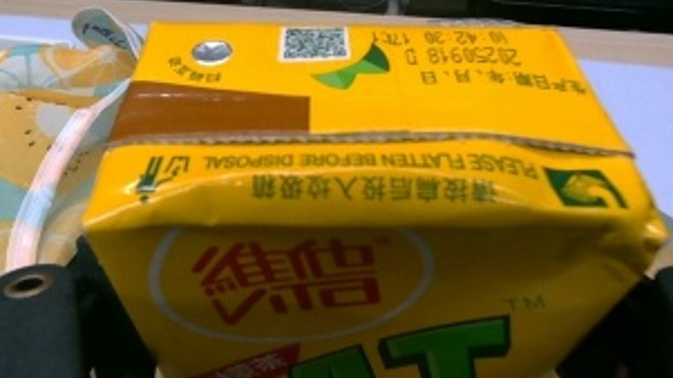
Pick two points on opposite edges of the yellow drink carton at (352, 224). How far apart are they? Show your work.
Actual size ≈ 6.7 cm
Edge pixels: (85, 222), (662, 228)
Size in pixels = √((662 − 85)² + (228 − 222)²) = 577 px
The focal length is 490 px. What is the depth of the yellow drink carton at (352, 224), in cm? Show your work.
Distance from the camera = focal length × actual size / size in pixels = 490 × 6.7 / 577 = 5.7 cm
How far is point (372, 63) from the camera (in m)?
0.07
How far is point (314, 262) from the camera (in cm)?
6.0
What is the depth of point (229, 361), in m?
0.07
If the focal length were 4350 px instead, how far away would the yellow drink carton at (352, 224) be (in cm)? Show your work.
Distance from the camera = focal length × actual size / size in pixels = 4350 × 6.7 / 577 = 50.5 cm
